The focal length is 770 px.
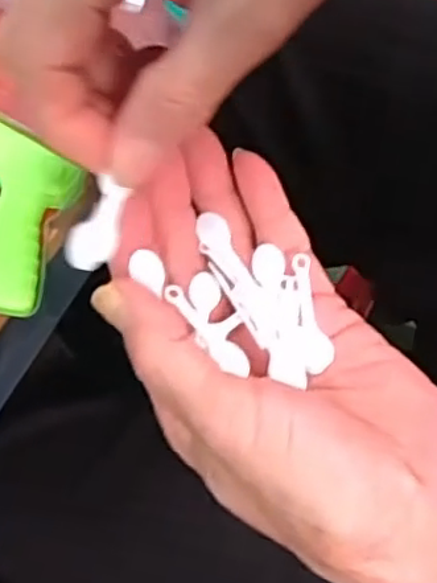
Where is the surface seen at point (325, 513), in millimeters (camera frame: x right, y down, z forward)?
(27, 56, 203)

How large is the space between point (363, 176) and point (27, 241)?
0.272 meters

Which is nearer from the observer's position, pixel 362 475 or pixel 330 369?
pixel 362 475

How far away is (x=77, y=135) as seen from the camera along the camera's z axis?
22.0cm

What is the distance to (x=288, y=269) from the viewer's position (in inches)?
10.11

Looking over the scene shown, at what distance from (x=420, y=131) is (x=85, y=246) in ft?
1.042

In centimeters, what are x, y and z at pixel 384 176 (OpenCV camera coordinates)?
(10.6, -7.4, 48.6)

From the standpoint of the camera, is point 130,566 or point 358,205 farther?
point 358,205

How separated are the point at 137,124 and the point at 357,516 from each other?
0.401ft

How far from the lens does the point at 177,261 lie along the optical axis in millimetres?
262

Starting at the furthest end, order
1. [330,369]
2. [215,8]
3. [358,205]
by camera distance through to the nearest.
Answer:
[358,205] > [330,369] > [215,8]

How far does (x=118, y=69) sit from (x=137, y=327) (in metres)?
0.084

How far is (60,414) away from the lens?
452mm

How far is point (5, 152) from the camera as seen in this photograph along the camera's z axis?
284 millimetres

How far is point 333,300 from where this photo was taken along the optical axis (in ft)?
0.847

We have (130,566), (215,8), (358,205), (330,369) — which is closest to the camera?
(215,8)

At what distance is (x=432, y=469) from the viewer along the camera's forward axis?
218 millimetres

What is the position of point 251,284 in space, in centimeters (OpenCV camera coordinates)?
(1.1, -0.3, 25.7)

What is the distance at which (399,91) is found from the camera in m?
0.468

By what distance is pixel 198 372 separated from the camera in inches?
8.69
